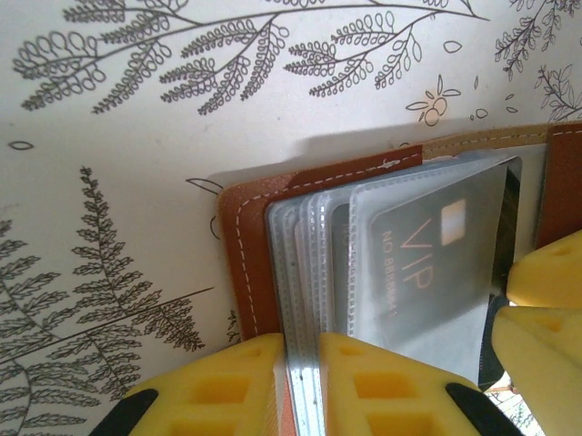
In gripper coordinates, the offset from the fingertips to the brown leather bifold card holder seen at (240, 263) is 1.4 cm left, 2.7 cm up and 0.0 cm back.
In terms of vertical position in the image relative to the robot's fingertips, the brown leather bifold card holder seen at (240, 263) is further up.
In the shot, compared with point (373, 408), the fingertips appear higher.
